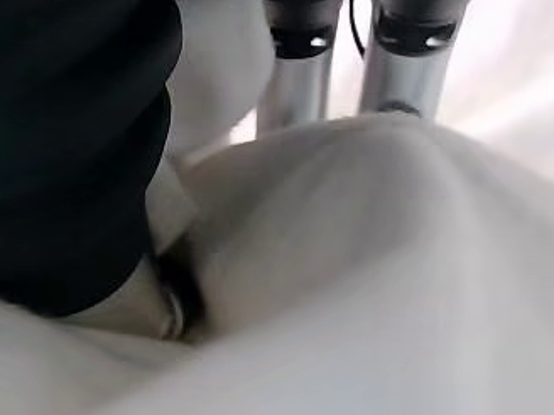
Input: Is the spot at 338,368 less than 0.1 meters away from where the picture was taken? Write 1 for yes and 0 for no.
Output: 1
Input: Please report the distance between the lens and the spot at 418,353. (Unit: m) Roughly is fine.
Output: 0.07
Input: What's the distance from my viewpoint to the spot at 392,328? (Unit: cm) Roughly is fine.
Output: 7
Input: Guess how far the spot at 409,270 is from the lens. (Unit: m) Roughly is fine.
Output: 0.08
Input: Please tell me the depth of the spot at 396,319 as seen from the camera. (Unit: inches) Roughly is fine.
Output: 3
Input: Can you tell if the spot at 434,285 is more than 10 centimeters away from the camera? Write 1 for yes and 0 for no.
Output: 0
